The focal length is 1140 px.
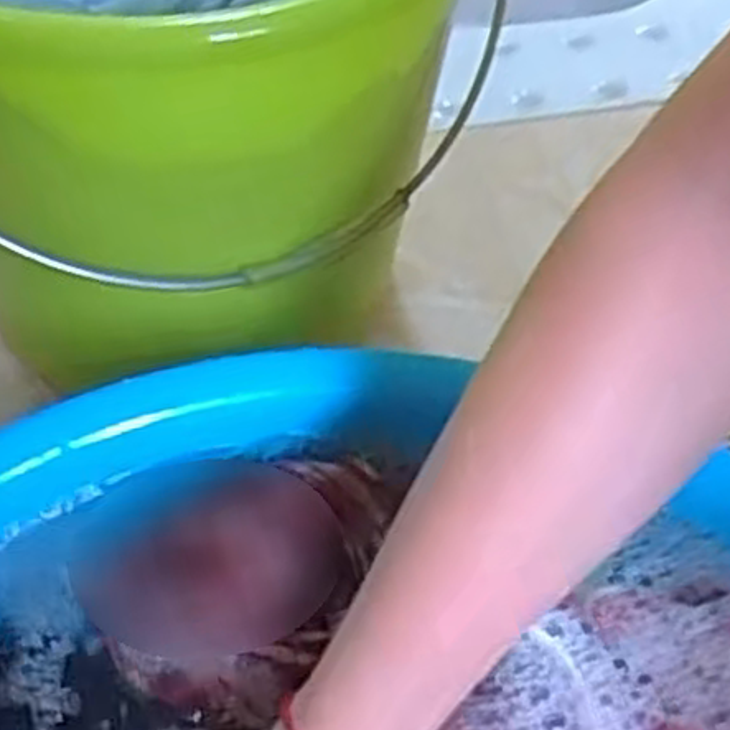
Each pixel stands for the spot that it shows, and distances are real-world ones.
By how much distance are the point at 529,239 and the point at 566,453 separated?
0.42 m

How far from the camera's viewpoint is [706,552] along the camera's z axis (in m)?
0.44

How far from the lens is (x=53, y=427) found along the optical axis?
1.421 ft

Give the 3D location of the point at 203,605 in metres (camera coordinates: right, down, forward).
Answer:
(-0.060, 0.089, 0.424)

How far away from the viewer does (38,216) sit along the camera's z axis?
0.50 m

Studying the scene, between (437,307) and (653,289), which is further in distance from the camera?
(437,307)

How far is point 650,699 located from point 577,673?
0.084ft

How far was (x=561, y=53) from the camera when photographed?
85.9 centimetres

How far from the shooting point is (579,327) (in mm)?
321

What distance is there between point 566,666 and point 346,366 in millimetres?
139

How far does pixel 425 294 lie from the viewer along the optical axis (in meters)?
0.70

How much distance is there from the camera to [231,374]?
453 millimetres

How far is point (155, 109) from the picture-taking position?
40.3 centimetres

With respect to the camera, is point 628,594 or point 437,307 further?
point 437,307

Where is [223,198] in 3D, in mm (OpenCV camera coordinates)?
(-60, -71, 479)

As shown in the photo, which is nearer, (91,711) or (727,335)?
(727,335)

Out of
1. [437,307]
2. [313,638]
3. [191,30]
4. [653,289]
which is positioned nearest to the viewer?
[653,289]

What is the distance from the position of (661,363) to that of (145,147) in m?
0.21

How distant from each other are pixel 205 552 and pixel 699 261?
0.706ft

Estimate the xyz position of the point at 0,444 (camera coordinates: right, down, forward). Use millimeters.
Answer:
(-138, 30, 428)

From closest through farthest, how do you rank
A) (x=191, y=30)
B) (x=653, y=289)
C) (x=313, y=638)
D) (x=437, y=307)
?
1. (x=653, y=289)
2. (x=191, y=30)
3. (x=313, y=638)
4. (x=437, y=307)

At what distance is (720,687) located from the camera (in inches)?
16.28

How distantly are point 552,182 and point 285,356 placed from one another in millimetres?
359
